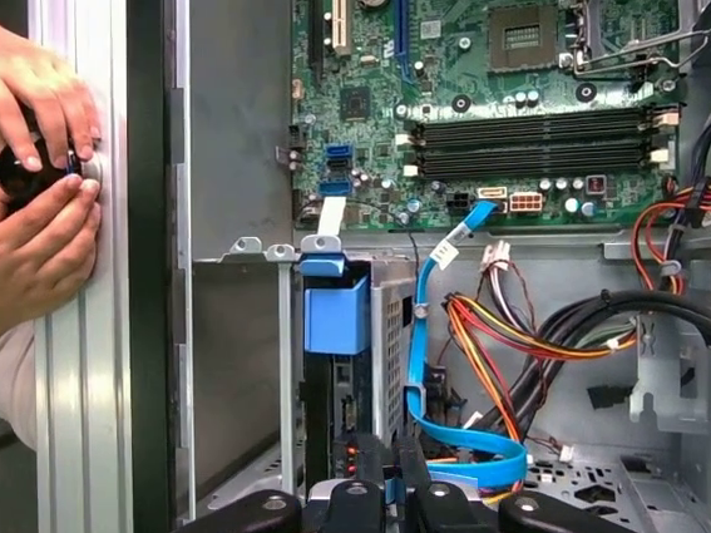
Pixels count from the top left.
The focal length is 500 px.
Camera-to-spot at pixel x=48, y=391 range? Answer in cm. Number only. 45.7
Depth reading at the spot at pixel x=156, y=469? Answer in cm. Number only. 20.8
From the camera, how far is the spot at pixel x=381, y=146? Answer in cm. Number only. 33.6
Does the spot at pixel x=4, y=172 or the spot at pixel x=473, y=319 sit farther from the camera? spot at pixel x=4, y=172
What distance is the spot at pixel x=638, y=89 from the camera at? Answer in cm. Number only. 29.0
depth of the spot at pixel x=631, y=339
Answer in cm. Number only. 25.9
